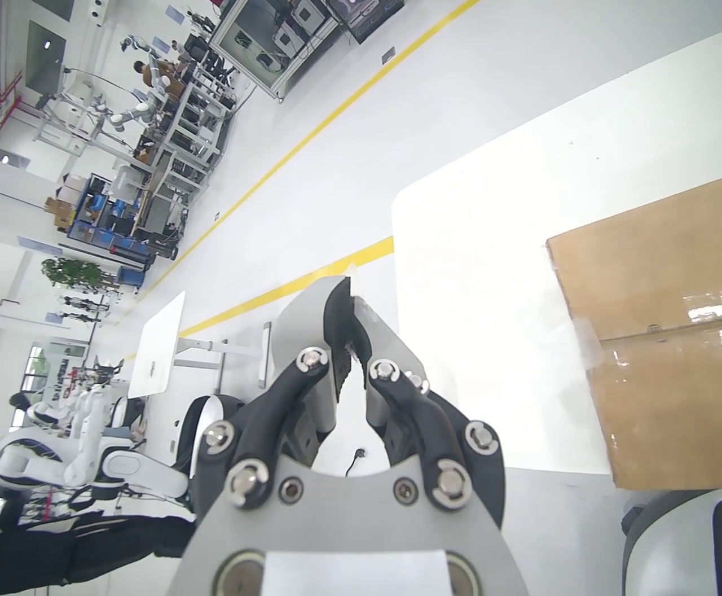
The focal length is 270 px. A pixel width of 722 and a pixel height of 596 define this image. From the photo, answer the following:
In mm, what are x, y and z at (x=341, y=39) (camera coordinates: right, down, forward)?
(-84, -2543, 2476)

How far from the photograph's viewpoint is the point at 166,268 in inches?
187.87

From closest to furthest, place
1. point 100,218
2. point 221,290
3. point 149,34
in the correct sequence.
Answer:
point 221,290 < point 149,34 < point 100,218

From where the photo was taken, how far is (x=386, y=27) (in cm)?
202.4

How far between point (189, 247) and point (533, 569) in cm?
483.7

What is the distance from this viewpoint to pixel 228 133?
439.1 cm

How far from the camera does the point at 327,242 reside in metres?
1.805

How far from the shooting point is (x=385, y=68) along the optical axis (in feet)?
6.182

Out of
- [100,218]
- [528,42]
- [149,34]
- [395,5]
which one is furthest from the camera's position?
[100,218]

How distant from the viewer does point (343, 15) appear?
205.8cm

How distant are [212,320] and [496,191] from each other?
9.473 ft

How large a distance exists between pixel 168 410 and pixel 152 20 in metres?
5.676

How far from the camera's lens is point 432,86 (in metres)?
1.534

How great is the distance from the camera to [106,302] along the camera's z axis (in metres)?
5.712

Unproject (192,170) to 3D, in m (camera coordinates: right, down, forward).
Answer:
(-2.715, -2.240, 4.500)

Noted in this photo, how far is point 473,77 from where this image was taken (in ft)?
4.435

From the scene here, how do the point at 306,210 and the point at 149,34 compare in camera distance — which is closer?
the point at 306,210

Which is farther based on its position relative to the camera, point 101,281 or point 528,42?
point 101,281

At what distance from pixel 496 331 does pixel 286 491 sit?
455 mm

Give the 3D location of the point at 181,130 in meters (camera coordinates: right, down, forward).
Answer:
(-2.567, -2.600, 3.939)

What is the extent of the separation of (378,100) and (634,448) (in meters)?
2.247

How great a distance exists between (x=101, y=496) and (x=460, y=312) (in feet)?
6.495
